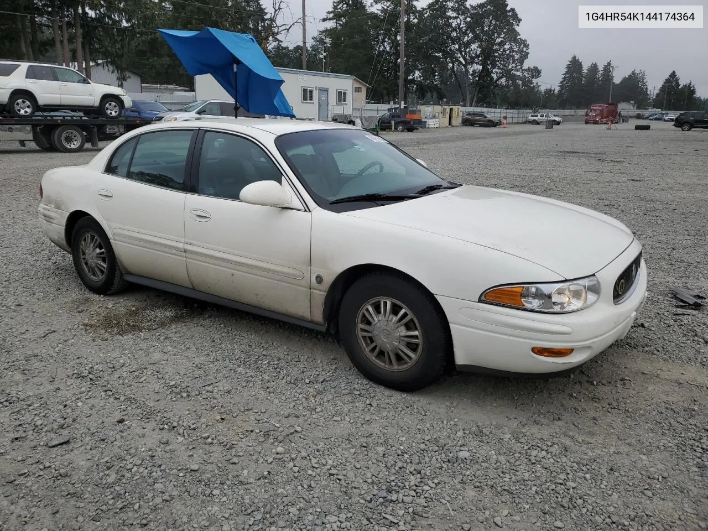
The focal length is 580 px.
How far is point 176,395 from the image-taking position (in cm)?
332

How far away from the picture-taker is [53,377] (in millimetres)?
3510

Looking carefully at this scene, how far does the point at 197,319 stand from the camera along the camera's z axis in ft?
14.6

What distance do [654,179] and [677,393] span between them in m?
10.9

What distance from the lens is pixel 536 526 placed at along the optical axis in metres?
2.30

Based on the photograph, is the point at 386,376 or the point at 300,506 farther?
the point at 386,376

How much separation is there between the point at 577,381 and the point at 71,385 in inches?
119

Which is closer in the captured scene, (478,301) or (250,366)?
(478,301)

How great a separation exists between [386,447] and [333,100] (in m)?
41.8

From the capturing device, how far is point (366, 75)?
258 ft

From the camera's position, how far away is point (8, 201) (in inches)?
378

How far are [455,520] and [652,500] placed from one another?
2.79ft

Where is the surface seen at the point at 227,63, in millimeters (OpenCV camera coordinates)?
(-1563, -2490, 7113)

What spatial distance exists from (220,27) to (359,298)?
6317 cm

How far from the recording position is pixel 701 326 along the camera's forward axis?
169 inches

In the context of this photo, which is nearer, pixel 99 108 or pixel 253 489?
pixel 253 489

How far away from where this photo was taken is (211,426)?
3.01 meters

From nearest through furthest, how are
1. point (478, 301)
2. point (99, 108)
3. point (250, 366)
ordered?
1. point (478, 301)
2. point (250, 366)
3. point (99, 108)

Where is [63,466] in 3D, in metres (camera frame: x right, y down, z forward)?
(-1.35, 0.93, 2.68)

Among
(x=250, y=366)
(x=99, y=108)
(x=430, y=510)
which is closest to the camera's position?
(x=430, y=510)

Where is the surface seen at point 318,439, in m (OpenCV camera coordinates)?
(-0.18, 0.88, 2.91)

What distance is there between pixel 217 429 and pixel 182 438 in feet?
0.59

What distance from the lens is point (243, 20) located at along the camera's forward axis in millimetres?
64062
